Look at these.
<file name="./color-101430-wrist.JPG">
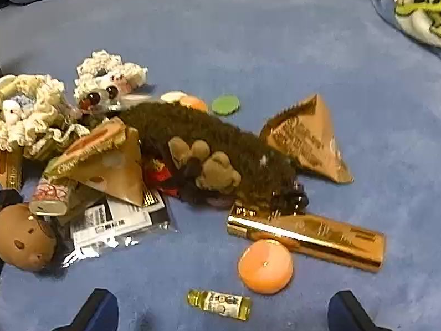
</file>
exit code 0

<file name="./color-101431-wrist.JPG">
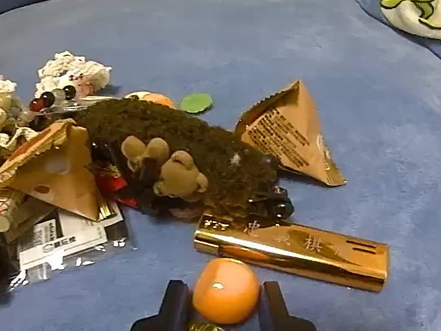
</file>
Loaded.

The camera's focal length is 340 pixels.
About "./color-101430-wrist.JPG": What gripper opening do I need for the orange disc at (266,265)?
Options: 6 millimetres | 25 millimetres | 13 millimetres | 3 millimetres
25 millimetres
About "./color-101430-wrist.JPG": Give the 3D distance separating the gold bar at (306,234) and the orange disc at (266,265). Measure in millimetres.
29 millimetres
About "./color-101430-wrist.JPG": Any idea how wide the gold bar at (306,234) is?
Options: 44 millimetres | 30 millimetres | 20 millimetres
20 millimetres
